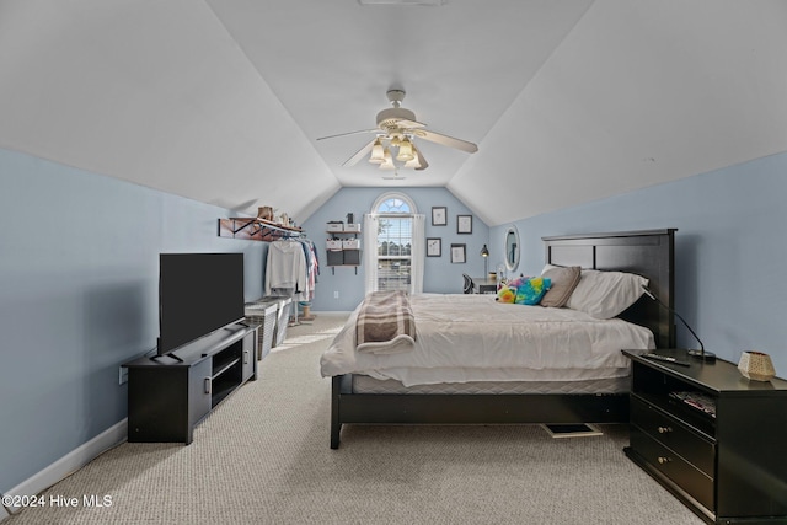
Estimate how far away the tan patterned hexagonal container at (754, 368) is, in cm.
175.8
